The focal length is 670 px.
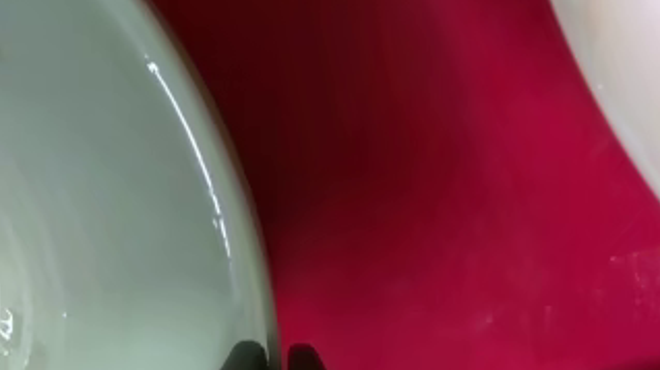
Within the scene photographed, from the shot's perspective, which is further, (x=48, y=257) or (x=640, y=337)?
(x=48, y=257)

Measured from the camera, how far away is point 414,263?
0.331 feet

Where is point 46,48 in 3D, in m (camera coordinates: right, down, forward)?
(-0.047, -0.022, 0.105)

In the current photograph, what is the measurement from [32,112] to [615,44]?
0.293ft

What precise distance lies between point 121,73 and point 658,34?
7.4 cm

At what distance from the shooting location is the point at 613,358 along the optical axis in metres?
0.098

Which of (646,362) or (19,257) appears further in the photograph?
(19,257)

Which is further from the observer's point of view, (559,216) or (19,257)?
(19,257)

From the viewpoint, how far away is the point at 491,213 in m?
0.096

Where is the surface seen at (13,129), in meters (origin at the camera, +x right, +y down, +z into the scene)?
(-0.055, -0.010, 0.112)

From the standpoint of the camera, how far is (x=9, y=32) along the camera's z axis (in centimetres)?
10.6

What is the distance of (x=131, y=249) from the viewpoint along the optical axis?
113 millimetres

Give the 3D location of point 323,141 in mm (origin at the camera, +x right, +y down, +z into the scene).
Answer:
(-1, -6, 98)

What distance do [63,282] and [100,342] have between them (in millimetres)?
13

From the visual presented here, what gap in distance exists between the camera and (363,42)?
92 mm

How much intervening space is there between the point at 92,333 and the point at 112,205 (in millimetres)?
26

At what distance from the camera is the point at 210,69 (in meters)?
0.099

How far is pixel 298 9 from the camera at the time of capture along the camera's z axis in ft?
0.302

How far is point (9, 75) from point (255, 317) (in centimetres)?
5.8

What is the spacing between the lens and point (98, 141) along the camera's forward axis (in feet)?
0.355
